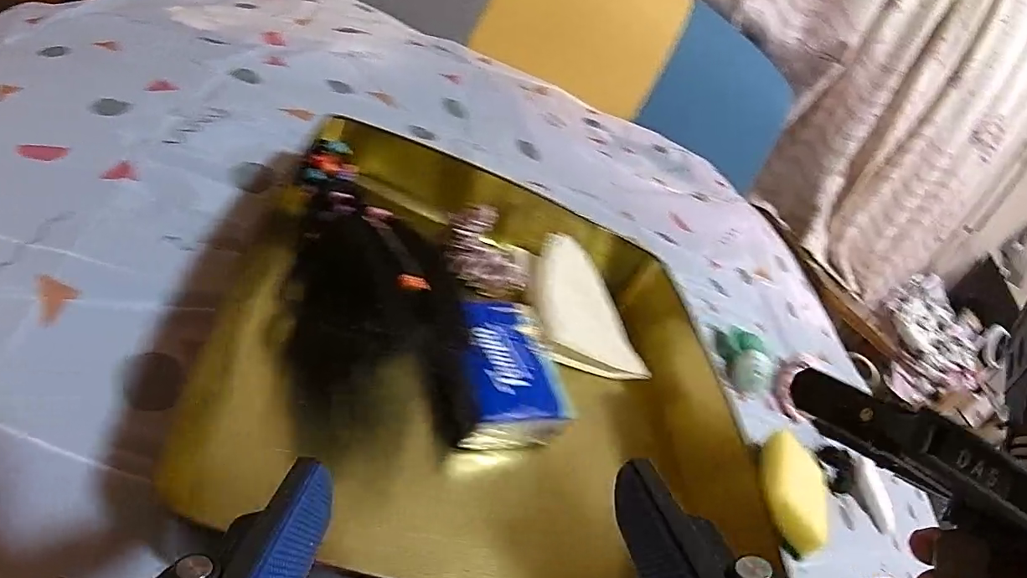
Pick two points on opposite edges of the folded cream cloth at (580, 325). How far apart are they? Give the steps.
True span ≈ 9.6 cm
Opposite edges: (542, 247), (606, 377)
Apparent span = √((606 − 542)² + (377 − 247)²) = 145 px
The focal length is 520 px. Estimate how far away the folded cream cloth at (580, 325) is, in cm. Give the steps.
Depth = focal length × true span / apparent span = 520 × 9.6 / 145 = 34.4 cm
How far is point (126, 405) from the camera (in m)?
0.173
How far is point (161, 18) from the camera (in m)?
0.425
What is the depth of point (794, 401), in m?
0.183
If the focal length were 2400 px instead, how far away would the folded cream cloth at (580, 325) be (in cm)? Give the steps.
Depth = focal length × true span / apparent span = 2400 × 9.6 / 145 = 158.9 cm
